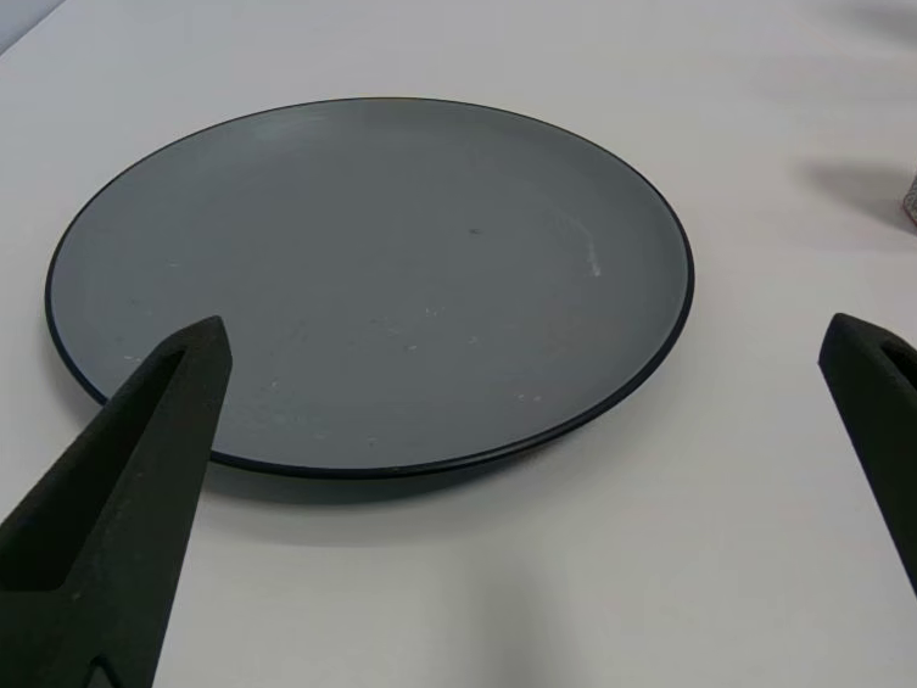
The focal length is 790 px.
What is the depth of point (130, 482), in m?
0.085
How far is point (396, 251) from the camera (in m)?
0.302
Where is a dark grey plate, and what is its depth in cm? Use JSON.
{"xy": [435, 257], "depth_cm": 29.9}
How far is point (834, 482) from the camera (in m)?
0.231
